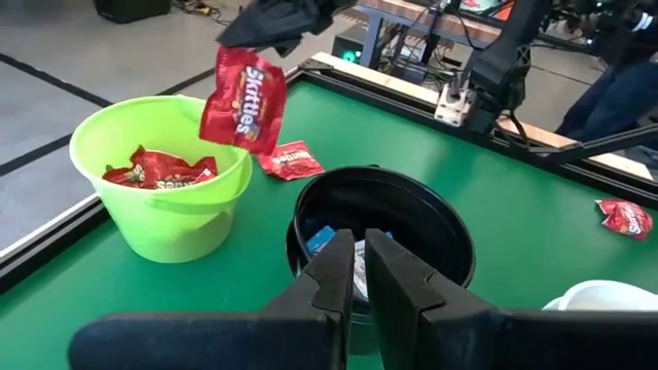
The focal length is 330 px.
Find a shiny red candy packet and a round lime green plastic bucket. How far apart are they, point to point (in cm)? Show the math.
Shiny red candy packet: pixel (243, 112), depth ~ 27.1 cm
Round lime green plastic bucket: pixel (175, 221), depth ~ 27.4 cm
Gap in the image plane ~ 10.6 cm
Depth gap = 27.4 - 27.1 = 0.3 cm
Total distance = sqrt(gap in the image plane**2 + depth gap**2) = sqrt(10.6**2 + 0.3**2) = 10.6 cm
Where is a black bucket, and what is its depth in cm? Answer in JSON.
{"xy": [357, 198], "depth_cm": 33.6}
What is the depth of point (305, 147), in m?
0.52
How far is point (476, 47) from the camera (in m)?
1.42
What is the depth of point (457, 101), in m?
0.71
